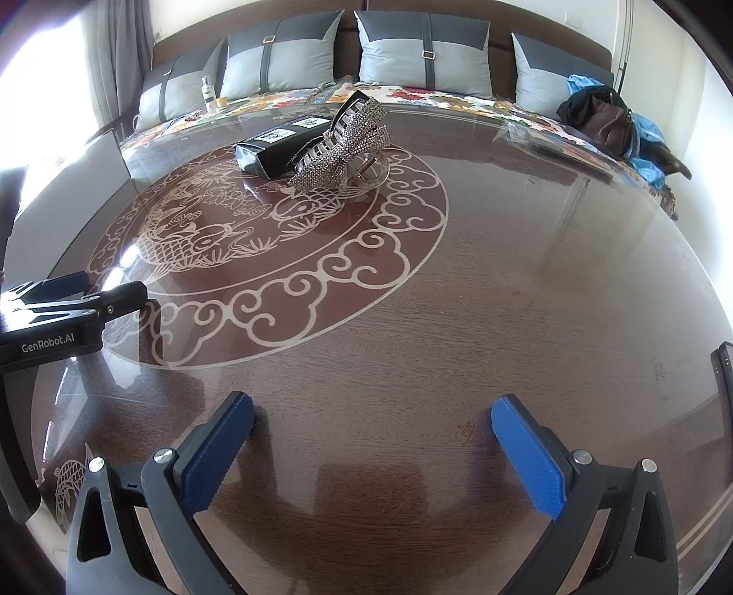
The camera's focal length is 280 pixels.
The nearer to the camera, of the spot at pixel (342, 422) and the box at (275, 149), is the spot at pixel (342, 422).
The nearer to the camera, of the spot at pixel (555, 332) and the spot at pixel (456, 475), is the spot at pixel (456, 475).
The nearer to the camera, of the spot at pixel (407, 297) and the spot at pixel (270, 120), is the spot at pixel (407, 297).
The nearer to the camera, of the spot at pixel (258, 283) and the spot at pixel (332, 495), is the spot at pixel (332, 495).
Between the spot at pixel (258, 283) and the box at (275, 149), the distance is 5 inches.
